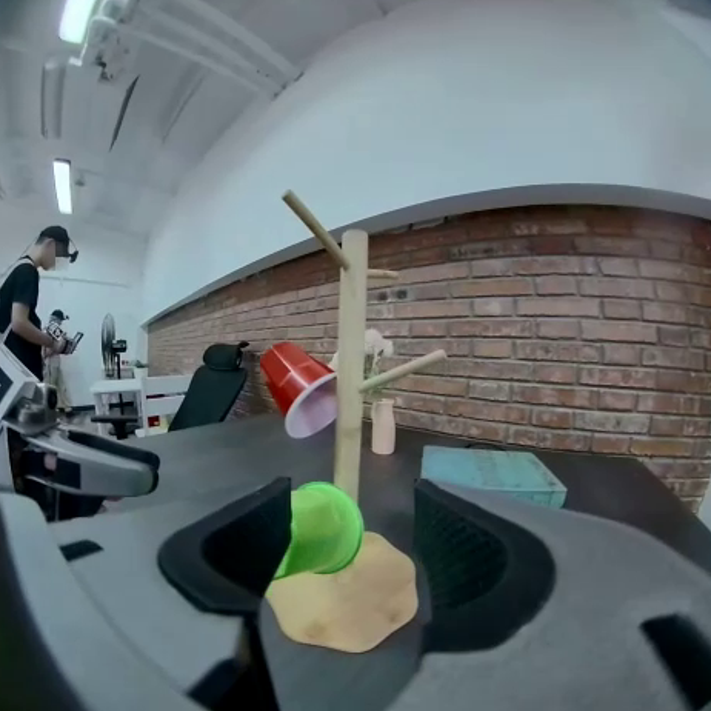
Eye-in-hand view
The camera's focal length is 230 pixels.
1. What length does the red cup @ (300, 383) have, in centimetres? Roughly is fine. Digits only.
9
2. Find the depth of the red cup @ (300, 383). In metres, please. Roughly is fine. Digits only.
0.18
